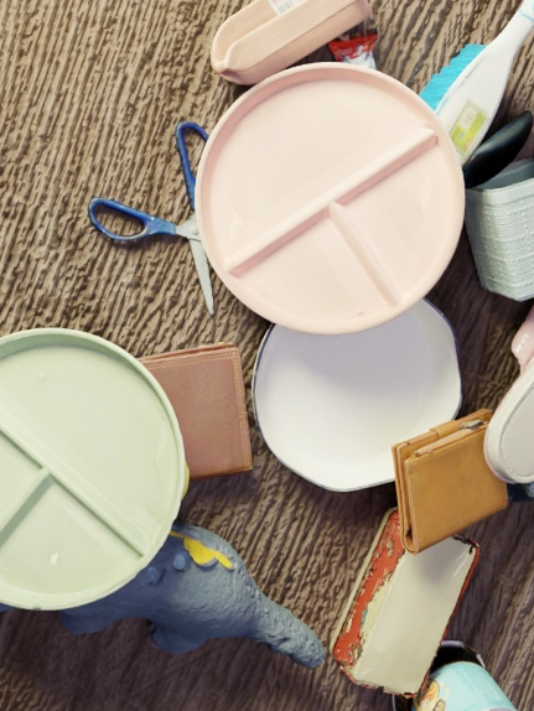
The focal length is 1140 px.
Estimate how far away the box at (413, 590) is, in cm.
110.7
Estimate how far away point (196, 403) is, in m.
1.001
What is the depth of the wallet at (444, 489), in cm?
107.0
